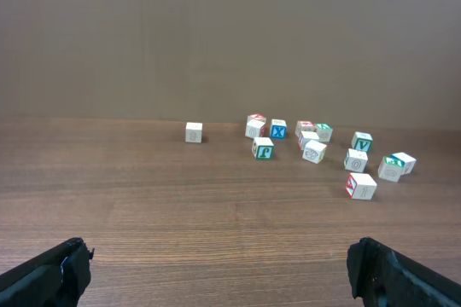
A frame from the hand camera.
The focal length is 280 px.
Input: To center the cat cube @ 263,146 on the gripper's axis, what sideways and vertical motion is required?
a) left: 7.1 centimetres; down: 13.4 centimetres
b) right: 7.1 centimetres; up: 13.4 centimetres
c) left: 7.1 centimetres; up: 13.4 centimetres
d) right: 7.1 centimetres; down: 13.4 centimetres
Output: d
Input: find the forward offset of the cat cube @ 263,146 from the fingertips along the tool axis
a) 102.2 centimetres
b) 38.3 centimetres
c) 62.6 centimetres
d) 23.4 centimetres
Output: b
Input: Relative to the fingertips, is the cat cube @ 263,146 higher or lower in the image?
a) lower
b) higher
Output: b
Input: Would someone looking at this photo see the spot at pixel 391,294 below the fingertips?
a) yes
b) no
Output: a
